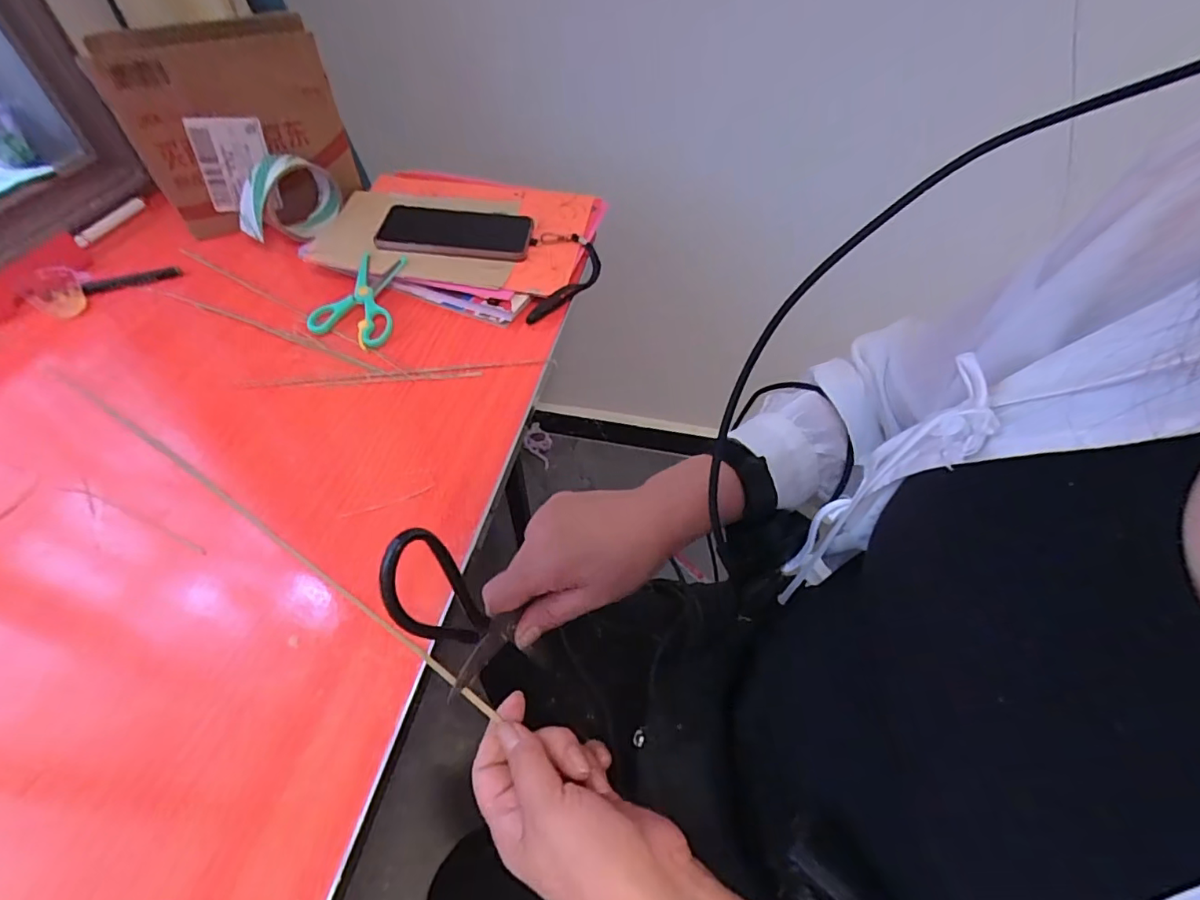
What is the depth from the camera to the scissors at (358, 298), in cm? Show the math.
Opposite edges: (400, 257), (381, 347)
Actual size across the line of sight ≈ 9.2 cm
Size in the image = √((400 − 381)² + (347 − 257)²) = 92 px
Focal length ≈ 530 px
Distance from the camera = focal length × actual size ÷ size in the image = 530 × 9.2 ÷ 92 = 53.0 cm
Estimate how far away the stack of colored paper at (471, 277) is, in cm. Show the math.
Opposite edges: (325, 226), (586, 265)
Actual size across the line of sight ≈ 30.8 cm
Size in the image = √((586 − 325)² + (265 − 226)²) = 264 px
Distance from the camera = focal length × actual size ÷ size in the image = 530 × 30.8 ÷ 264 = 61.8 cm
